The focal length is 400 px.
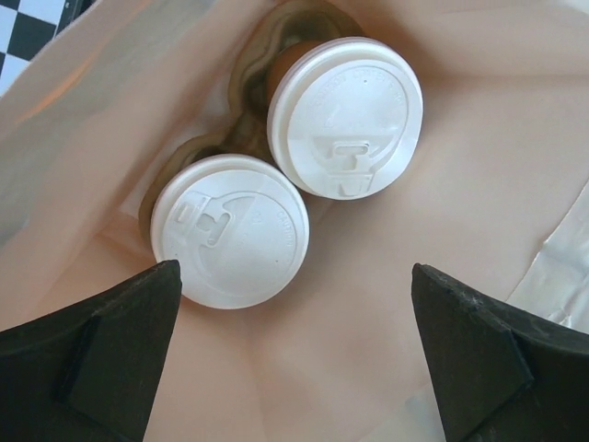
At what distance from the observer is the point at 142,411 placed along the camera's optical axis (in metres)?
0.115

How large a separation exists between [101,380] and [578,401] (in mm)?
94

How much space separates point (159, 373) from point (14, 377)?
6.9cm

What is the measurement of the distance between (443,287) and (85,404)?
0.316ft

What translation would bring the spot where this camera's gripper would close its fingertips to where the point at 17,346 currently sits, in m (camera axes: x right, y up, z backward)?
(-0.049, -0.003, 0.079)

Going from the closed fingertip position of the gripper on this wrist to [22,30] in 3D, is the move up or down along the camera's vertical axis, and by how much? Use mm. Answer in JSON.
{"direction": "up", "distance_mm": 175}

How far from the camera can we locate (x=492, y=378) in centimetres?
8.6

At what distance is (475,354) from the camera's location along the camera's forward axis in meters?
0.095

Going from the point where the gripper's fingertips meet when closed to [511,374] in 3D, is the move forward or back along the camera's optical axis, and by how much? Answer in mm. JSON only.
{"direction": "back", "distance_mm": 71}

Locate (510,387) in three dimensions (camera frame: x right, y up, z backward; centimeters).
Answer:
(4.4, -3.4, -7.9)

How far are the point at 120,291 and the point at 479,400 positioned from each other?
3.80 inches

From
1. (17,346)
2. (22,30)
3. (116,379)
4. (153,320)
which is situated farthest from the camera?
(22,30)

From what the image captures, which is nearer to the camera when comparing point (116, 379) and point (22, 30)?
point (116, 379)

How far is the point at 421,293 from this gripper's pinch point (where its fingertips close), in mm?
46

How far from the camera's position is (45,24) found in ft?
1.072

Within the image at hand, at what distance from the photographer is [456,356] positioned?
10.6 centimetres

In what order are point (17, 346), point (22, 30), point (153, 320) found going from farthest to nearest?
point (22, 30), point (153, 320), point (17, 346)

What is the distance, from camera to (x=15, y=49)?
33.0cm

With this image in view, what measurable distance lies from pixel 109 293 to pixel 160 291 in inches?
0.84

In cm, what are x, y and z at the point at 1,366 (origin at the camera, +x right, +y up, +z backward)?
(-4.5, -2.2, -6.2)

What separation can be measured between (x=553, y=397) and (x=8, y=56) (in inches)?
16.55

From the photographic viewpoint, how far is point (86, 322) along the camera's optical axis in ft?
0.290

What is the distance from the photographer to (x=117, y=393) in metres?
0.099

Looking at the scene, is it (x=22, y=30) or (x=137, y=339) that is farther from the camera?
(x=22, y=30)

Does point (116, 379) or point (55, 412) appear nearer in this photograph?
point (55, 412)

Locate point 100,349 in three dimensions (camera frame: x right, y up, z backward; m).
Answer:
(-0.044, -0.029, -0.091)

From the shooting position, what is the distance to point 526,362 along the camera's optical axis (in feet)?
0.240
